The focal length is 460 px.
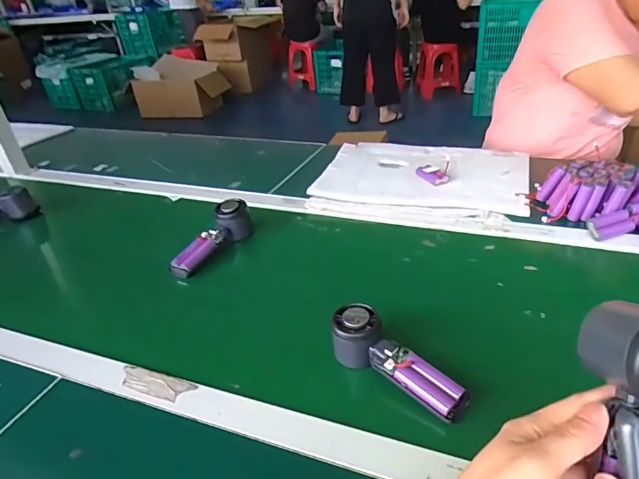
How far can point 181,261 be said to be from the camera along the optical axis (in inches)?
27.47

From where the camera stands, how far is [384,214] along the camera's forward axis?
0.78 meters

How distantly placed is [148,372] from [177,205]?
469 millimetres

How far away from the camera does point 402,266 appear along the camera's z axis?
0.67 m

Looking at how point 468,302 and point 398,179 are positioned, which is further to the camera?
point 398,179

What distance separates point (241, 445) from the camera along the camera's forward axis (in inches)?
28.33

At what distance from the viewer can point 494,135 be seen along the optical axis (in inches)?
44.38

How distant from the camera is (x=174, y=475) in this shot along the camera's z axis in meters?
0.66

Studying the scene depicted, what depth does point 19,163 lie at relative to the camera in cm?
115.0

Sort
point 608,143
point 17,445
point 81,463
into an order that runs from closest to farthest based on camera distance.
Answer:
point 17,445 → point 81,463 → point 608,143

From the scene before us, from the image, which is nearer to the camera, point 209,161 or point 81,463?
point 81,463

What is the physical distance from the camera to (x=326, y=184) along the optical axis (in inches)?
34.74

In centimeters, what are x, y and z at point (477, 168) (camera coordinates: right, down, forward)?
(31.6, -14.3, 89.1)

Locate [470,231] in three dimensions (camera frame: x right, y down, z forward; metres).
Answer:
(0.246, -0.013, 0.725)

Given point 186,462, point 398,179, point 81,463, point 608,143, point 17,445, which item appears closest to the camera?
point 17,445

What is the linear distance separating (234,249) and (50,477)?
387 millimetres

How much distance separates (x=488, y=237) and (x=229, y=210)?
0.42 meters

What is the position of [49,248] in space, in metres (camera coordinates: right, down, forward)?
(-0.584, 0.020, 1.022)

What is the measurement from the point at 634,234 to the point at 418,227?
1.041 ft

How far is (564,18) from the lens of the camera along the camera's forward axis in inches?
35.40

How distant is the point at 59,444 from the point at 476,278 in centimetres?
55.0

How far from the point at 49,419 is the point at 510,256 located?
0.62m

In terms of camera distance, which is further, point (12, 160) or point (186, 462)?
point (12, 160)
